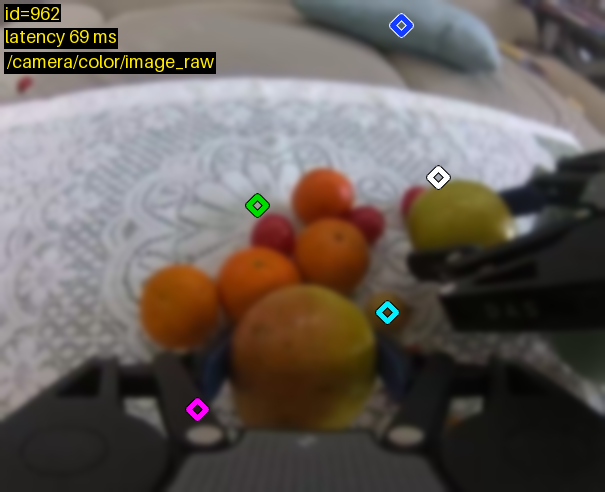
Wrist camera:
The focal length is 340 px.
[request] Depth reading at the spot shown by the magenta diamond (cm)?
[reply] 6.9 centimetres.
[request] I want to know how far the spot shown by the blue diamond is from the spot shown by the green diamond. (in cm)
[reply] 56.6 centimetres.
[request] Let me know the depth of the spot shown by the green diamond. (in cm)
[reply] 26.0 centimetres.
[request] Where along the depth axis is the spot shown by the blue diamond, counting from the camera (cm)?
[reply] 56.7 centimetres.
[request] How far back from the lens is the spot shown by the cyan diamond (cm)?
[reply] 18.7 centimetres.
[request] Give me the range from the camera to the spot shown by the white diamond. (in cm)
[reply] 32.3 centimetres.
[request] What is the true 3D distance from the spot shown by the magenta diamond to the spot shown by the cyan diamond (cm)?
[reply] 13.9 centimetres.
